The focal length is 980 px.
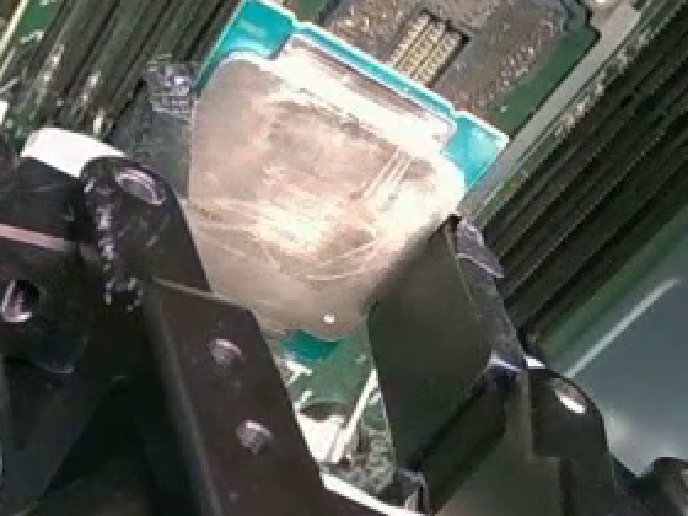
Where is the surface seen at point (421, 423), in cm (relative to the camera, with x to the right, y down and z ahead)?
(1.0, 2.2, 13.3)

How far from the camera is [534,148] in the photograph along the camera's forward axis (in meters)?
0.250

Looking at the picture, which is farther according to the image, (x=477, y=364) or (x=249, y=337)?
(x=477, y=364)

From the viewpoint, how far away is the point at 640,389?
0.857ft

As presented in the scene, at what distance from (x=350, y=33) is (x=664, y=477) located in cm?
13.7

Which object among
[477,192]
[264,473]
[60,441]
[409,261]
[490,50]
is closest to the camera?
[264,473]

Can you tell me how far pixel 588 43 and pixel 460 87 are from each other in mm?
31

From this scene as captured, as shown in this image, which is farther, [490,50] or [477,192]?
[477,192]

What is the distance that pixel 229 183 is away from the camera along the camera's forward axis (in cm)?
14.3

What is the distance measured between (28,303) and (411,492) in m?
0.054

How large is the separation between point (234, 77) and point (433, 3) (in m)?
0.100

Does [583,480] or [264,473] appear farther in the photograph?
[583,480]

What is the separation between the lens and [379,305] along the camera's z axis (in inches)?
6.16

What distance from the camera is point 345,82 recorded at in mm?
137

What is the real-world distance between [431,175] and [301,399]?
160 mm

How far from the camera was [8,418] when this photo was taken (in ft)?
0.338

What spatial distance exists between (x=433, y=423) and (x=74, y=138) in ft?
0.197

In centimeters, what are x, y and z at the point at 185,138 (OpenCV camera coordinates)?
(-2.2, -1.6, 13.2)

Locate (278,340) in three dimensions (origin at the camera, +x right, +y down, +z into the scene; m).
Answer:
(-0.011, 0.014, 0.163)

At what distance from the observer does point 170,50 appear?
0.225 m

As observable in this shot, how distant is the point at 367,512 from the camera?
3.51 inches

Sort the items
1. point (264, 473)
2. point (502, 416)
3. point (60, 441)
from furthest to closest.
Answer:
point (502, 416)
point (60, 441)
point (264, 473)

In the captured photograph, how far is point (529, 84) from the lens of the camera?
238mm
